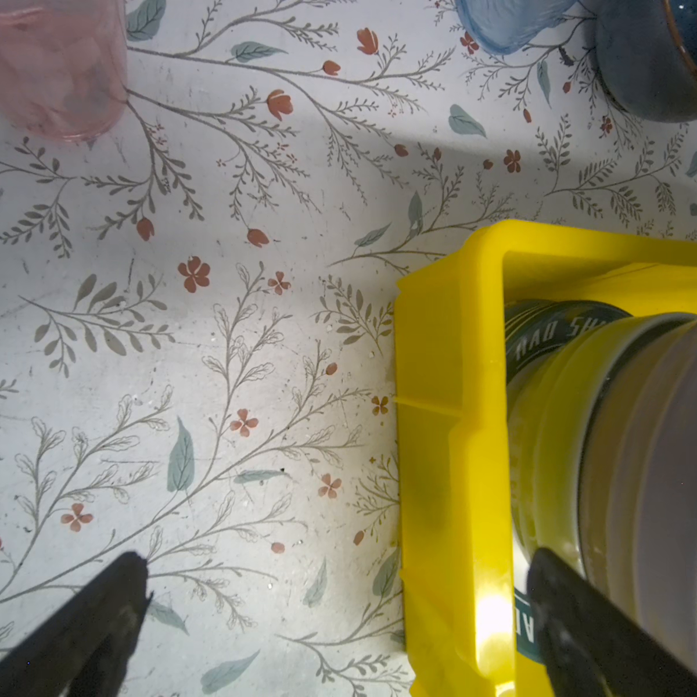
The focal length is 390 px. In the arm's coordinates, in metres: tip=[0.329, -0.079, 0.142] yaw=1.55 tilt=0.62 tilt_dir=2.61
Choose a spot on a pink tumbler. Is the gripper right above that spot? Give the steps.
Pink tumbler: pixel (40, 54)
Spot straight below the gripper: (251, 463)
Gap right in the image ~ -0.081 m
Gap up in the image ~ 0.145 m
Image right, in the arm's axes = (cos(yaw), sin(yaw)) = (cos(1.55), sin(1.55)) = (0.021, 1.000)
Image up, in the arm's axes = (-sin(yaw), cos(yaw)) = (-1.000, 0.021)
Move = gap right * image right + gap up * image up = -0.081 * (0.021, 1.000) + 0.145 * (-1.000, 0.021) = (-0.147, -0.078) m
New position = tip + move = (0.329, -0.079) + (-0.147, -0.078) = (0.182, -0.157) m
Distance to move = sqrt((-0.147)**2 + (-0.078)**2) = 0.166 m
Lined up (within 0.02 m)? 0.166 >= 0.02, so no
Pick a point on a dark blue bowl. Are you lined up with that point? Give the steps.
Dark blue bowl: pixel (687, 56)
Spot straight below the gripper: (251, 463)
Gap right in the image ~ 0.267 m
Gap up in the image ~ 0.238 m
Image right, in the arm's axes = (cos(yaw), sin(yaw)) = (cos(1.55), sin(1.55)) = (0.021, 1.000)
Image up, in the arm's axes = (-sin(yaw), cos(yaw)) = (-1.000, 0.021)
Move = gap right * image right + gap up * image up = 0.267 * (0.021, 1.000) + 0.238 * (-1.000, 0.021) = (-0.232, 0.272) m
New position = tip + move = (0.329, -0.079) + (-0.232, 0.272) = (0.097, 0.193) m
Distance to move = sqrt((-0.232)**2 + 0.272**2) = 0.358 m
Lined up (within 0.02 m)? 0.358 >= 0.02, so no
